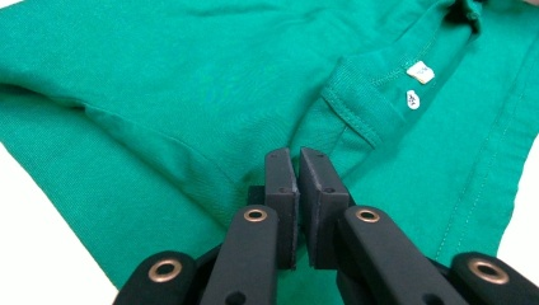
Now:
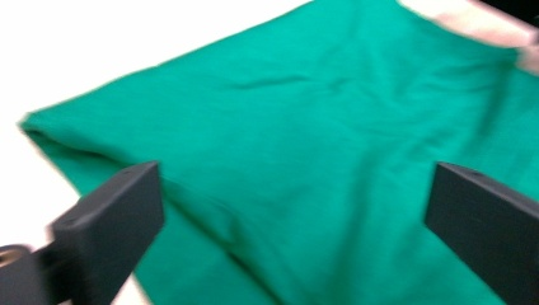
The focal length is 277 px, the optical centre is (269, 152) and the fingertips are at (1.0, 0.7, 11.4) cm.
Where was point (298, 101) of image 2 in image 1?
[265, 30]
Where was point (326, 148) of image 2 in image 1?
[296, 77]
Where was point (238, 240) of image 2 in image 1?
[192, 177]
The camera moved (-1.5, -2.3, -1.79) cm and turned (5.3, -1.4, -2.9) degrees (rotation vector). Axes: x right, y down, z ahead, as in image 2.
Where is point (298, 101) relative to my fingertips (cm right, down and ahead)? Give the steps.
In image 1: (265, 30)
Lens distortion: small
Without the rotation = (265, 30) rotated by (-5.3, 1.4, 2.9) degrees = (277, 60)
Disparity in y = 60 - 101 = -41 px
Pixels from centre = 60 - 152 = -92 px
Depth = (focal length · move down - pixels from centre · move ahead) / disparity = (277 · (-2.3) - (-92) · (-1.79)) / (-41) = (-637.1 - 164.68) / (-41) = -801.78 / (-41) = 19.6 cm
Right of the camera = (x - centre x) · depth / focal length = (298 - 269) · 19.6 / 277 = 2.1 cm
Down from the camera = (y - centre y) · depth / focal length = (101 - 152) · 19.6 / 277 = -3.6 cm
From the fingertips = (right, down, depth) - fingertips = (2.1, -3.6, 19.6) - (1.0, 0.7, 11.4) = (1.1, -4.3, 8.2) cm
Would the fingertips close on that exact spot? no
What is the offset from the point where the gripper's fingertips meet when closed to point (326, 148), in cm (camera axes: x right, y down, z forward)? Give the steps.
In image 1: (296, 77)
Lens distortion: small
Without the rotation = (296, 77) rotated by (-5.3, 1.4, 2.9) degrees = (305, 105)
Disparity in y = 105 - 148 = -43 px
Pixels from centre = 105 - 152 = -47 px
Depth = (focal length · move down - pixels from centre · move ahead) / disparity = (277 · (-2.3) - (-47) · (-1.79)) / (-43) = (-637.1 - 84.13) / (-43) = -721.23 / (-43) = 16.8 cm
Right of the camera = (x - centre x) · depth / focal length = (326 - 269) · 16.8 / 277 = 3.5 cm
Down from the camera = (y - centre y) · depth / focal length = (148 - 152) · 16.8 / 277 = -0.2 cm
From the fingertips = (right, down, depth) - fingertips = (3.5, -0.2, 16.8) - (1.0, 0.7, 11.4) = (2.5, -0.9, 5.4) cm
Would the fingertips close on that exact spot? no
